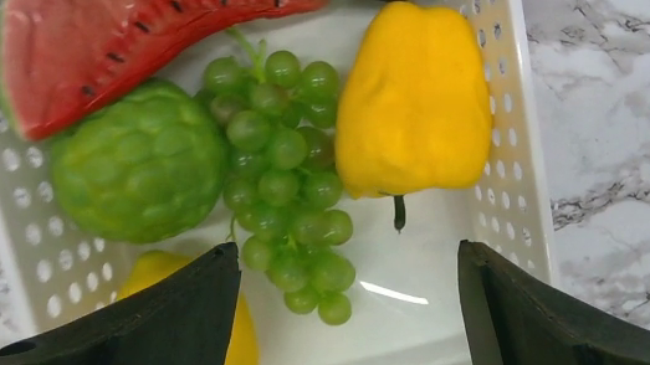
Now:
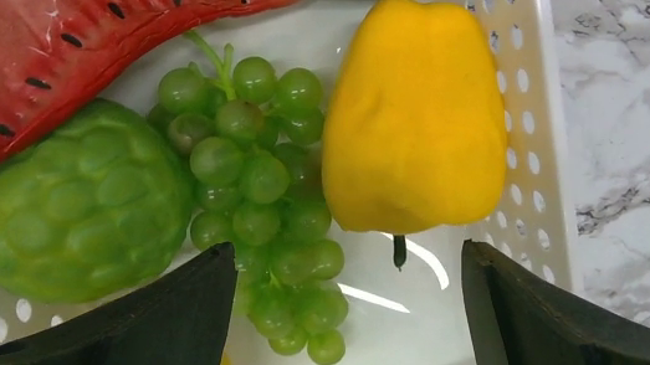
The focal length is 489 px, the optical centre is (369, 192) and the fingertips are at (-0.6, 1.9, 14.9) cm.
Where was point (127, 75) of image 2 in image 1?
[181, 61]
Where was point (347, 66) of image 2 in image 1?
[358, 56]
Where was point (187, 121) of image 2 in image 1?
[226, 98]
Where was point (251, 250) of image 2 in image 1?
[273, 210]
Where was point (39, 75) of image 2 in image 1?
[116, 51]
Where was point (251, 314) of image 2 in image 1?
[270, 270]
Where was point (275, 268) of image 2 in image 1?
[292, 229]
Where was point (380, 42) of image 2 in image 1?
[385, 35]
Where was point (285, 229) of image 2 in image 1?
[302, 198]
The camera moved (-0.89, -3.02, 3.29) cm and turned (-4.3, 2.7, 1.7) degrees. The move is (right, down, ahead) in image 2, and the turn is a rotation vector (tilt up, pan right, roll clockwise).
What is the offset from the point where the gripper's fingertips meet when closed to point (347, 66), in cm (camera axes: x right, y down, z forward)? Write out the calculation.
In image 1: (358, 56)
Lens distortion: small
With the camera's turn undone = (358, 56) rotated by (4.3, -2.7, -1.7) degrees = (330, 16)
Shift in y = 16 - 66 = -50 px
Pixels from centre = 16 - 192 = -176 px
Depth = (focal length * move down - pixels from centre * move ahead) / shift = (489 * (-3.02) - (-176) * 3.29) / (-50) = (-1476.78 - (-579.04)) / (-50) = -897.74 / (-50) = 18.0 cm
Right of the camera = (x - centre x) * depth / focal length = (347 - 369) * 18.0 / 489 = -0.8 cm
Down from the camera = (y - centre y) * depth / focal length = (66 - 192) * 18.0 / 489 = -4.6 cm
Offset = (right, down, depth) - fingertips = (-0.8, -4.6, 18.0) - (-0.6, 1.9, 14.9) = (-0.2, -6.5, 3.1) cm
Would closing now pinch that exact spot? no
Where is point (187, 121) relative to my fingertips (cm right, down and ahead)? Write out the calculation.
In image 1: (226, 98)
Lens distortion: small
With the camera's turn undone = (226, 98) rotated by (4.3, -2.7, -1.7) degrees = (194, 62)
Shift in y = 62 - 121 = -59 px
Pixels from centre = 62 - 192 = -130 px
Depth = (focal length * move down - pixels from centre * move ahead) / shift = (489 * (-3.02) - (-130) * 3.29) / (-59) = (-1476.78 - (-427.7)) / (-59) = -1049.08 / (-59) = 17.8 cm
Right of the camera = (x - centre x) * depth / focal length = (187 - 369) * 17.8 / 489 = -6.6 cm
Down from the camera = (y - centre y) * depth / focal length = (121 - 192) * 17.8 / 489 = -2.6 cm
Offset = (right, down, depth) - fingertips = (-6.6, -2.6, 17.8) - (-0.6, 1.9, 14.9) = (-6.0, -4.5, 2.9) cm
Would closing now pinch that exact spot? no
